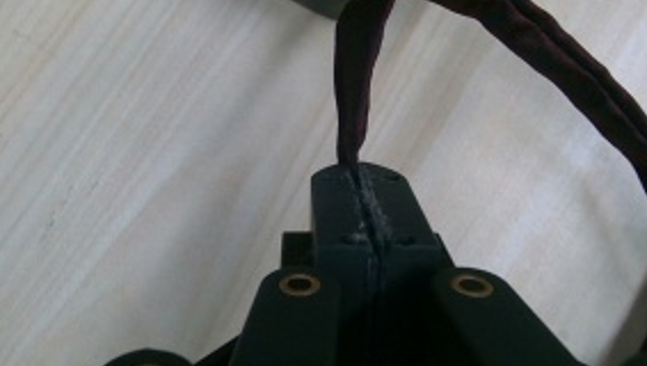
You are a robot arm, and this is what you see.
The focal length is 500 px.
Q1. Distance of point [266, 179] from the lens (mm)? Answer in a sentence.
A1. The estimated depth of point [266, 179] from the camera is 168 mm.

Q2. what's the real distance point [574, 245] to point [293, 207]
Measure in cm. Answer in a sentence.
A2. distance from point [574, 245] to point [293, 207] is roughly 9.5 cm

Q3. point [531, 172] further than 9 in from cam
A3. No.

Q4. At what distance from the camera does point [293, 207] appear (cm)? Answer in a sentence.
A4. The camera sees point [293, 207] at a depth of 16.7 cm.

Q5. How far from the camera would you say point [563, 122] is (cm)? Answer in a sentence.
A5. From where the picture was taken, point [563, 122] is about 17.1 cm away.

